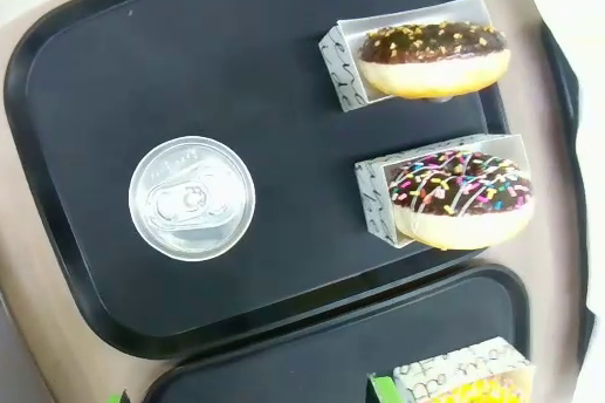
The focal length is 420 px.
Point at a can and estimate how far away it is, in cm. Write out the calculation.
Location: (191, 198)
Edges: (147, 242), (236, 154)
Apparent size = sqrt((236 - 147)^2 + (242 - 154)^2) = 125 px
True size ≈ 8.6 cm
Distance = focal length * true size / apparent size = 420 * 8.6 / 125 = 28.9 cm
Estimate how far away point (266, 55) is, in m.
0.261
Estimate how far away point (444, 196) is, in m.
0.208
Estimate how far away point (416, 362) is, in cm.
32.5
